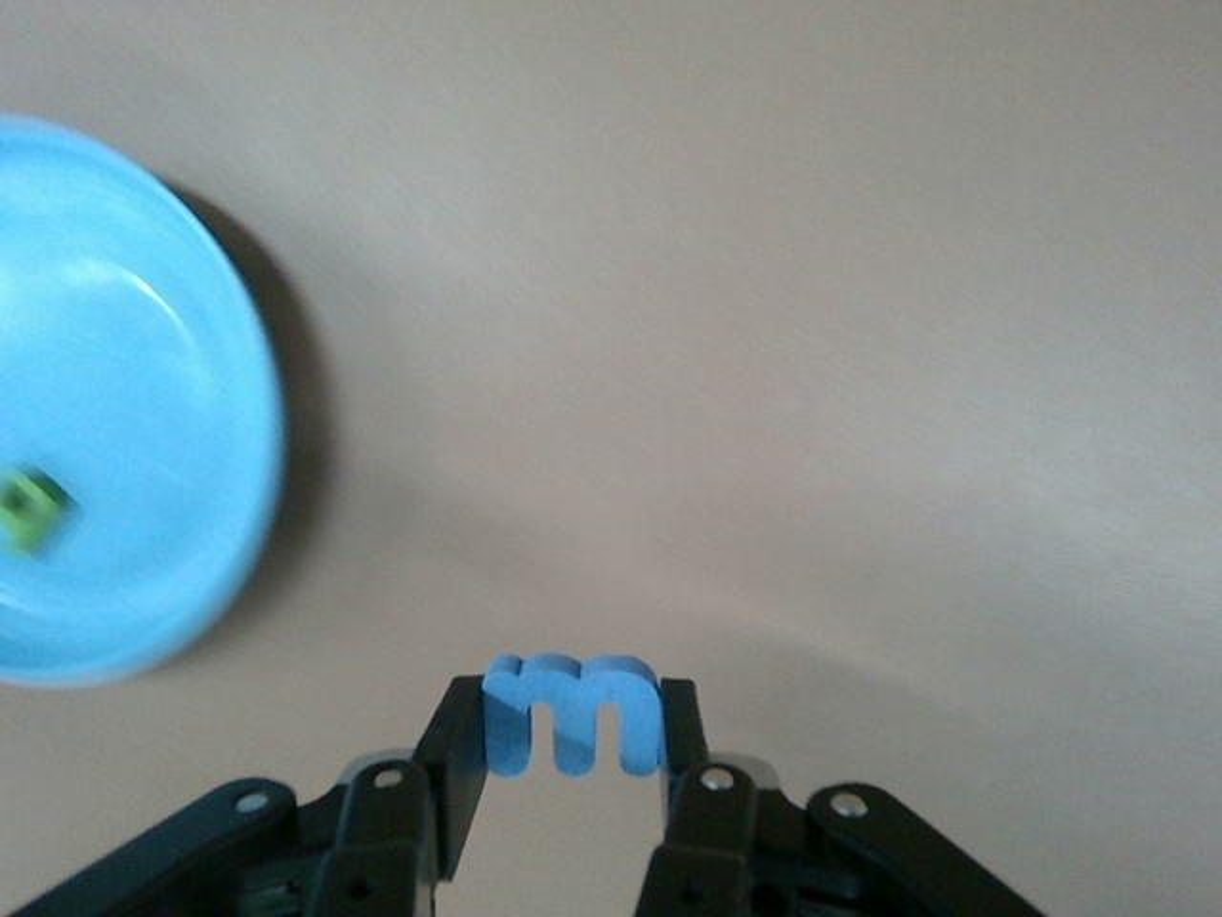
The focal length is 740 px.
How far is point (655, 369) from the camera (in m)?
0.26
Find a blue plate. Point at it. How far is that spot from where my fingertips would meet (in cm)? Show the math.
Where the fingertips would meet: pixel (570, 746), depth ≈ 16.4 cm
Blue plate: pixel (138, 367), depth ≈ 27.7 cm
Ahead = object depth − fingertip depth = 27.7 − 16.4 = 11.3 cm
Right of the fingertips ≈ -17.0 cm
Down from the fingertips ≈ -10.0 cm
Distance = √(ahead² + right² + down²) = √(11.3² + (-17.0)² + (-10.0)²) = 22.7 cm
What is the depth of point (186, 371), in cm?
27.5
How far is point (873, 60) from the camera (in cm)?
24.6
